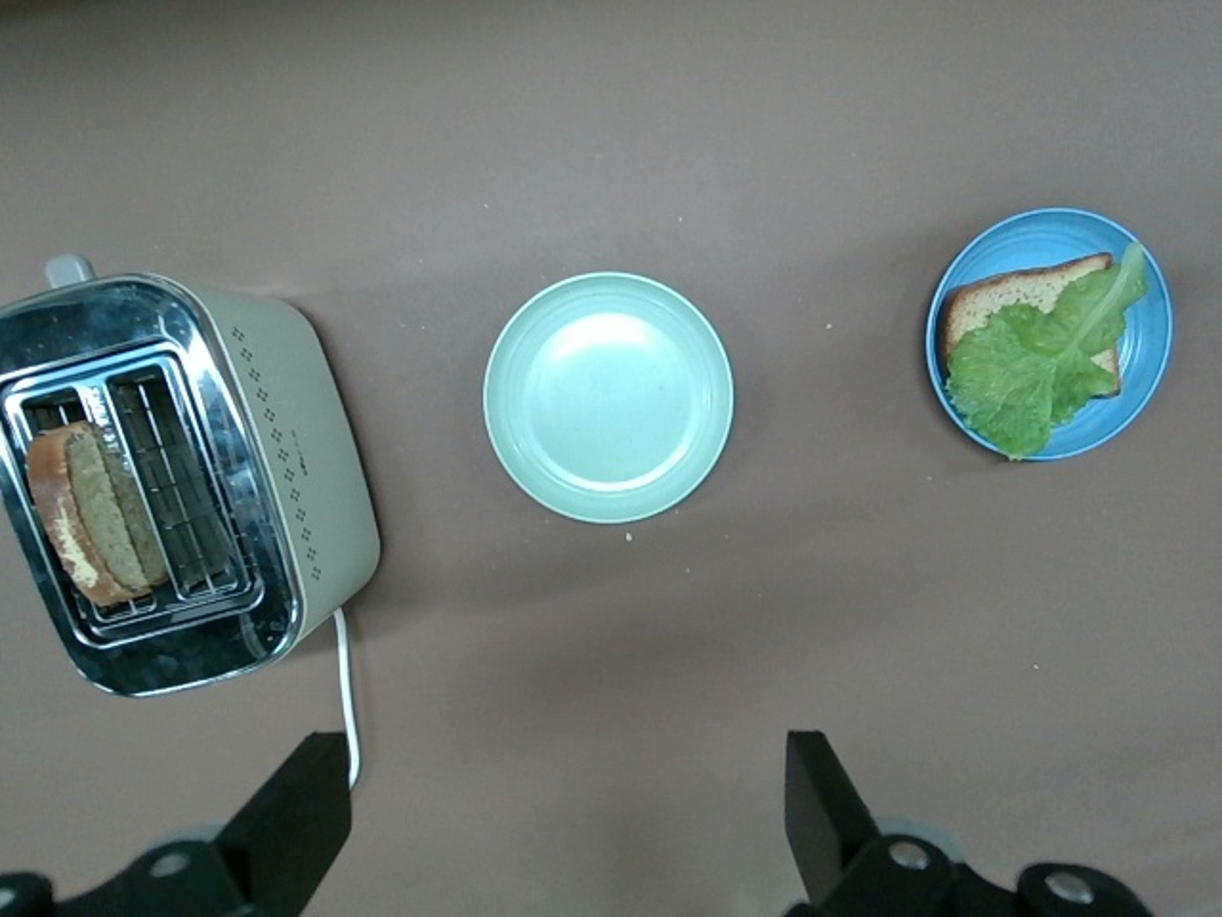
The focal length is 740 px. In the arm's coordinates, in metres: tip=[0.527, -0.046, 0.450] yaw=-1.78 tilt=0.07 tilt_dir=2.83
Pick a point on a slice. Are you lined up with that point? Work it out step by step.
Slice: pixel (86, 497)
Where the gripper would land: (608, 454)
Error right in the picture: about -0.281 m
Error up in the picture: about 0.012 m (as if seen from straight overhead; perspective puts the point's pixel below the landing spot)
Picture right, in the arm's axes = (cos(yaw), sin(yaw)) = (cos(-1.78), sin(-1.78)) = (-0.208, -0.978)
Picture up, in the arm's axes = (-sin(yaw), cos(yaw)) = (0.978, -0.208)
Move = error right * picture right + error up * picture up = -0.281 * (-0.208, -0.978) + 0.012 * (0.978, -0.208) = (0.070, 0.272) m
New position = tip + move = (0.527, -0.046) + (0.070, 0.272) = (0.597, 0.226) m
Distance to move = sqrt(0.070^2 + 0.272^2) = 0.281 m
Lined up (within 0.02 m)? 0.281 >= 0.02, so no
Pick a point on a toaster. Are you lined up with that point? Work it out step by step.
Toaster: pixel (205, 386)
Where the gripper would land: (608, 454)
Error right in the picture: about -0.229 m
Error up in the picture: about 0.069 m
Picture right, in the arm's axes = (cos(yaw), sin(yaw)) = (cos(-1.78), sin(-1.78)) = (-0.208, -0.978)
Picture up, in the arm's axes = (-sin(yaw), cos(yaw)) = (0.978, -0.208)
Move = error right * picture right + error up * picture up = -0.229 * (-0.208, -0.978) + 0.069 * (0.978, -0.208) = (0.115, 0.210) m
New position = tip + move = (0.527, -0.046) + (0.115, 0.210) = (0.642, 0.164) m
Distance to move = sqrt(0.115^2 + 0.210^2) = 0.239 m
Lined up (within 0.02 m)? 0.239 >= 0.02, so no
